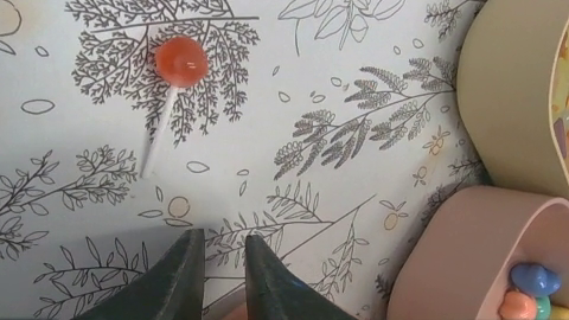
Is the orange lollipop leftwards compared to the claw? yes
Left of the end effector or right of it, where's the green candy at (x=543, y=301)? right
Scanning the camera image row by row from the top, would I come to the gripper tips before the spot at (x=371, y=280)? yes
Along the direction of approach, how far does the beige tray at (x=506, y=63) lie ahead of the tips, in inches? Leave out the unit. 2.9
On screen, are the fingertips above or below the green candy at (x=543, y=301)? above
